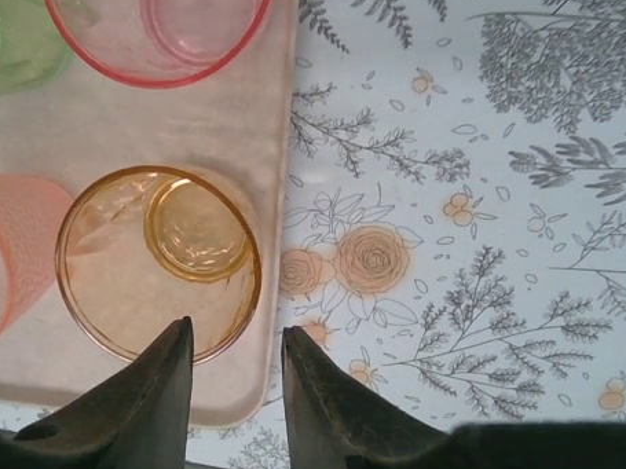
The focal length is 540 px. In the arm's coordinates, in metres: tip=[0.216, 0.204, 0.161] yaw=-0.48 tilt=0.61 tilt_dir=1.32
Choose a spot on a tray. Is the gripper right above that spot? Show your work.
Tray: at (77, 129)
Spot straight below the gripper: (264, 271)
Gap right in the image ≈ -0.114 m
Gap up in the image ≈ 0.049 m
Image right, in the arm's axes = (cos(yaw), sin(yaw)) = (cos(-0.48), sin(-0.48)) = (0.887, -0.462)
Image up, in the arm's axes = (-sin(yaw), cos(yaw)) = (0.462, 0.887)
Move = gap right × image right + gap up × image up = -0.114 × (0.887, -0.462) + 0.049 × (0.462, 0.887) = (-0.078, 0.096) m
Goal = tip + move = (0.216, 0.204) + (-0.078, 0.096) = (0.138, 0.300) m
Distance to move = √((-0.078)² + 0.096²) = 0.124 m
Lined up (within 0.02 m)? 0.124 ≥ 0.02, so no
